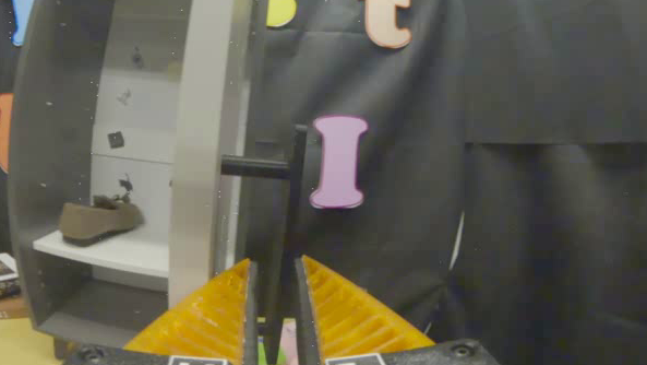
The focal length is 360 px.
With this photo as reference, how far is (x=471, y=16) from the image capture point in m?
1.087

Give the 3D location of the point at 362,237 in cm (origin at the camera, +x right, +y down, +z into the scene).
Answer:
(12.9, 20.5, 114.0)

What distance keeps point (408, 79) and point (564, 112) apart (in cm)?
52.2

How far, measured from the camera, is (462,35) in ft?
3.708

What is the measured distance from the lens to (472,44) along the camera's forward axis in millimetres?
1104

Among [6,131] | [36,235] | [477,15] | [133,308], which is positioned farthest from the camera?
[477,15]

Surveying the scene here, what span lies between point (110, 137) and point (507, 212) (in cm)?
109.9

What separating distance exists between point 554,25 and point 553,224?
62.7cm

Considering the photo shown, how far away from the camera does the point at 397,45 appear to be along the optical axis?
1.088 m

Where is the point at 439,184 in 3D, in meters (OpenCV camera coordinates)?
(0.389, 0.016, 1.162)

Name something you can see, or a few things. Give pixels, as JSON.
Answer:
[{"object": "white shelf", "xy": [108, 252]}, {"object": "grey shoe cabinet", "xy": [37, 163]}]

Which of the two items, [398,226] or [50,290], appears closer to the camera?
[50,290]

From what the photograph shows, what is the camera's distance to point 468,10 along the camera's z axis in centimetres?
109.5

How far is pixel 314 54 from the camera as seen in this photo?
1036 mm

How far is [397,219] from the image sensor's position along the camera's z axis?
1.154 metres

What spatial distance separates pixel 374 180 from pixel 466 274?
506 millimetres

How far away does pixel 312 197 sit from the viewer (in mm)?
1075

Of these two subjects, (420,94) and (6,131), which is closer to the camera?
(6,131)
